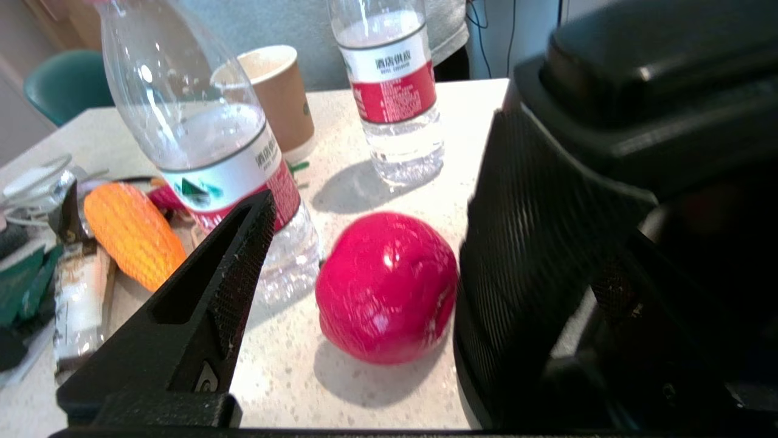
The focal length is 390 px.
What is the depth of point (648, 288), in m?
0.085
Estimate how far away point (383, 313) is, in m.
0.183
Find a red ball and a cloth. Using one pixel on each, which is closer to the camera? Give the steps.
Red ball: pixel (387, 280), depth: about 18.5 cm
Cloth: pixel (252, 23), depth: about 51.0 cm
Depths: 18.5 < 51.0
Closer to the camera: red ball
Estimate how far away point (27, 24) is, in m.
1.556
